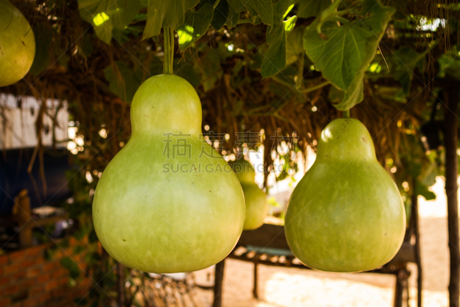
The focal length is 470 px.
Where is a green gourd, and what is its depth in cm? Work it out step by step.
Pixel: (168, 188)
Endpoints: (163, 74), (170, 271)
Apparent size = sqrt((170 - 163)^2 + (271 - 74)^2) = 197 px
Real size ≈ 24.8 cm
Depth = focal length * real size / apparent size = 470 * 24.8 / 197 = 59.2 cm
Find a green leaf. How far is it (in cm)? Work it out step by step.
Pixel: (337, 50)
Endpoints: (317, 20), (353, 77)
Apparent size = sqrt((353 - 317)^2 + (77 - 20)^2) = 67 px
Real size ≈ 8.6 cm
Depth = focal length * real size / apparent size = 470 * 8.6 / 67 = 60.3 cm
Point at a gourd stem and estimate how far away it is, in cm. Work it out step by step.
Pixel: (168, 50)
Endpoints: (168, 74), (169, 26)
Apparent size = sqrt((169 - 168)^2 + (74 - 26)^2) = 48 px
Real size ≈ 6.2 cm
Depth = focal length * real size / apparent size = 470 * 6.2 / 48 = 60.7 cm
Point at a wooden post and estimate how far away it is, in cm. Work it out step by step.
Pixel: (23, 218)
Endpoints: (21, 190), (25, 247)
Apparent size = sqrt((25 - 21)^2 + (247 - 190)^2) = 57 px
Real size ≈ 33.4 cm
Depth = focal length * real size / apparent size = 470 * 33.4 / 57 = 275.4 cm
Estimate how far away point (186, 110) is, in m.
0.681
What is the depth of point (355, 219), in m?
0.680
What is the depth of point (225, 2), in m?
0.630
